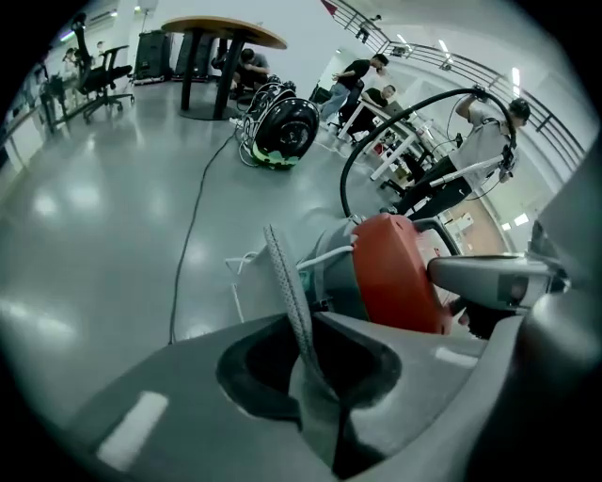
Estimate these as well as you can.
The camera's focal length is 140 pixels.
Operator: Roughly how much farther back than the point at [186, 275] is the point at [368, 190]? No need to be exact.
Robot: About 90 centimeters further away.
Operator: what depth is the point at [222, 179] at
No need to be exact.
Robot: The point at [222, 179] sits about 58 centimeters away.
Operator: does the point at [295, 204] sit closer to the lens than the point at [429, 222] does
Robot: no
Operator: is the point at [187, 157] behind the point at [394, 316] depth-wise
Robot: yes
